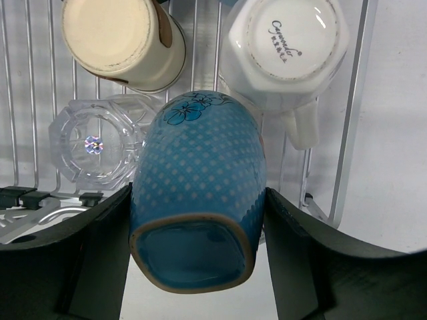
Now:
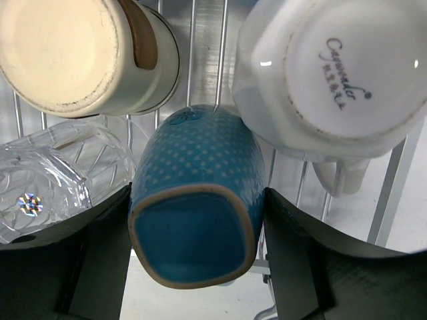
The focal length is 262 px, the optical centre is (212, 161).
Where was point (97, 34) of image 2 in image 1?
[136, 15]
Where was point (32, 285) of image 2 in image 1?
on the gripper
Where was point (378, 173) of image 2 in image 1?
hidden
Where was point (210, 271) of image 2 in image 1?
moved
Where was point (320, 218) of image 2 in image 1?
[304, 184]
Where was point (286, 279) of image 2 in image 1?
on the gripper
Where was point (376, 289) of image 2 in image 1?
on the gripper
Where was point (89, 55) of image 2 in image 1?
[130, 29]
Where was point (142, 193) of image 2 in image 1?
moved
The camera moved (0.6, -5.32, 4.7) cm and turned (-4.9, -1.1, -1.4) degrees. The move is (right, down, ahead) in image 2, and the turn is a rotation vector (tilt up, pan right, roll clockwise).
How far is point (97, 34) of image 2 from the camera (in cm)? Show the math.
In image 1: (136, 15)
Lens distortion: small
Without the rotation = (136, 15) rotated by (4.9, 1.1, 1.4) degrees = (142, -17)
Shift in y = -17 - 34 = -51 px
Pixels from centre = -17 - 161 = -178 px
Depth = (focal length * move down - pixels from centre * move ahead) / shift = (262 * (-5.32) - (-178) * 4.7) / (-51) = (-1393.84 - (-836.6)) / (-51) = -557.24 / (-51) = 10.9 cm
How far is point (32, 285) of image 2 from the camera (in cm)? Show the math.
In image 1: it moves with the camera, so can't triangulate
Estimated depth: about 6.0 cm
